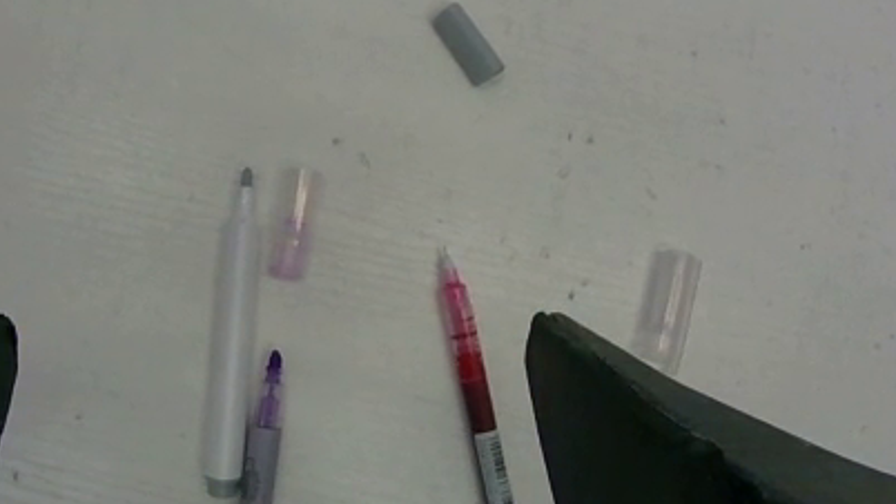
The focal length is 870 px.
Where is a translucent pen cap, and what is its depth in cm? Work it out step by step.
Location: (299, 190)
Endpoints: (285, 277), (303, 167)
Size in the image = √((303 - 285)² + (277 - 167)²) = 111 px
Physical size ≈ 4.0 cm
Depth = focal length × physical size / size in the image = 870 × 4.0 / 111 = 31.4 cm
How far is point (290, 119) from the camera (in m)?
0.314
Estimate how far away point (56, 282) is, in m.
0.300
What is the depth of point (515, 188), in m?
0.317
